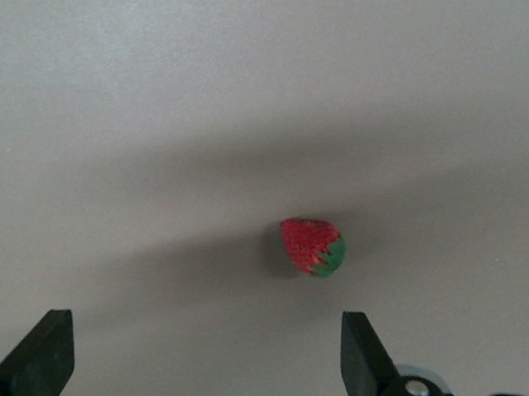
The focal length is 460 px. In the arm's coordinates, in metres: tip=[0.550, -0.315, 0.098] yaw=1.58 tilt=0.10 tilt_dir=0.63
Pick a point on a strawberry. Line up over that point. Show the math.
Strawberry: at (316, 246)
Where the gripper would land: (208, 226)
Gap right in the picture ≈ 0.056 m
Gap up in the picture ≈ -0.003 m
Picture right, in the arm's axes = (cos(yaw), sin(yaw)) = (cos(1.58), sin(1.58)) = (-0.009, 1.000)
Picture up, in the arm's axes = (-sin(yaw), cos(yaw)) = (-1.000, -0.009)
Move = gap right × picture right + gap up × picture up = 0.056 × (-0.009, 1.000) + (-0.003) × (-1.000, -0.009) = (0.002, 0.056) m
Target = tip + move = (0.550, -0.315) + (0.002, 0.056) = (0.552, -0.259) m
Distance to move = √(0.002² + 0.056²) = 0.056 m
Lined up before the move (within 0.02 m)? 0.056 ≥ 0.02, so no
